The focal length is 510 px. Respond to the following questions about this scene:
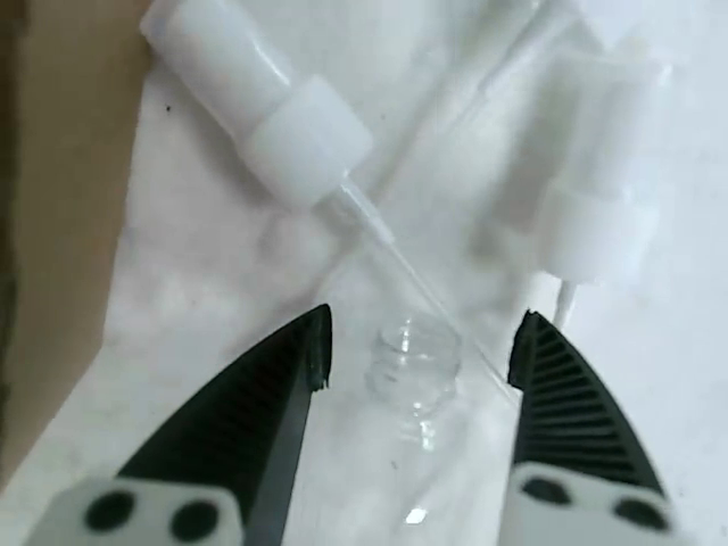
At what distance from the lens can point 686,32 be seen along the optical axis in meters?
0.12

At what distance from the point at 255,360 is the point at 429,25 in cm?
8.7

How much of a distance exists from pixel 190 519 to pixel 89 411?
99mm

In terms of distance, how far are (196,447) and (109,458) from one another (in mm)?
89

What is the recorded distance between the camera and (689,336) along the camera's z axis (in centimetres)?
15.0

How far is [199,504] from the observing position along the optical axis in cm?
7.6

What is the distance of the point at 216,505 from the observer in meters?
0.08

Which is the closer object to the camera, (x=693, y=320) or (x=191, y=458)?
(x=191, y=458)

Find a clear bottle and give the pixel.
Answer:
[416,362]

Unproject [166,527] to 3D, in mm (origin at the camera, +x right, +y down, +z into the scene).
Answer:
(-29, 35, 72)

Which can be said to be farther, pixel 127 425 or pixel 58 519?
pixel 127 425

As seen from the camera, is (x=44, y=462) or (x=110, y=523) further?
(x=44, y=462)

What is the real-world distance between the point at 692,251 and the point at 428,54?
89 mm

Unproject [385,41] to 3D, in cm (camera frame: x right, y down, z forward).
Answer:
(0.2, -5.6, 12.3)

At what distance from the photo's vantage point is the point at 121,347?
146 millimetres

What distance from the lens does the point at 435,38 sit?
12.3cm

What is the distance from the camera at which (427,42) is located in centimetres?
12.3

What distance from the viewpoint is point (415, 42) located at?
12.3 centimetres
